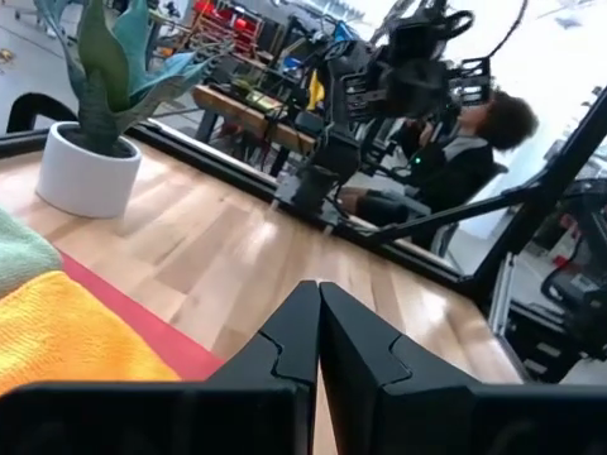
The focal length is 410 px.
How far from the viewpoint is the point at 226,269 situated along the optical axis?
49.4cm

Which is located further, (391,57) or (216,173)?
(216,173)

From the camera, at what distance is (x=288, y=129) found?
1.908 metres

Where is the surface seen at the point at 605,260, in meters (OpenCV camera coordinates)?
(0.592, 0.066, 0.820)

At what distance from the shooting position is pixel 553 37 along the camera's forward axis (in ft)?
12.876

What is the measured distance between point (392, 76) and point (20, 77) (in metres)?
4.412

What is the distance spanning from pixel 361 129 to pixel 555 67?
13.762ft

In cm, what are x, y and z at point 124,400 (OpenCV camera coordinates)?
(-1.5, 1.4, 3.3)

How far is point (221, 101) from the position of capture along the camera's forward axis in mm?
1873

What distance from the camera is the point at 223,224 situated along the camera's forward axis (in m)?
0.608

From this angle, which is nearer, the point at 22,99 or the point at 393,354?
the point at 393,354

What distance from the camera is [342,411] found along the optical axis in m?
0.080

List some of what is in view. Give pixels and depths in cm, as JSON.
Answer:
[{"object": "orange towel", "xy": [19, 354], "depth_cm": 18.2}]

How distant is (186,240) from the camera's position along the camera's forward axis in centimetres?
51.0

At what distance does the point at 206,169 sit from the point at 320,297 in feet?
2.373

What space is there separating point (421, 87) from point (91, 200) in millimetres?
421

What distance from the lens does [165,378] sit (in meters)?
0.228

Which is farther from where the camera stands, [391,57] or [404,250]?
[404,250]
